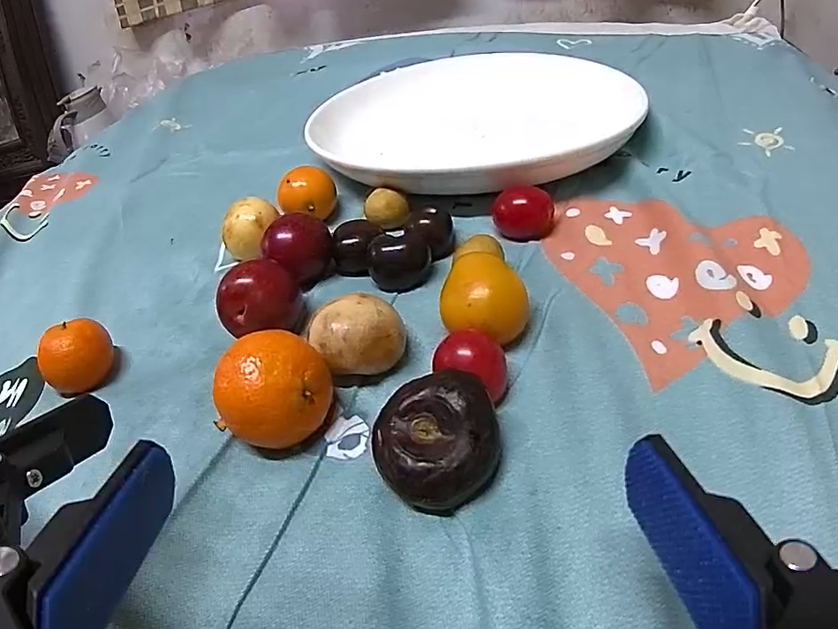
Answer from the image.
(1) If a tool sweeps the orange at column 270, row 379 leftward in the camera image, does the orange at column 270, row 379 get closer to the dark fruit at column 437, row 430?
Solution: no
(2) With the camera turned upside down around its lens axis, which side of the dark fruit at column 437, row 430 would the orange at column 270, row 379 be on, right or left?
Solution: right
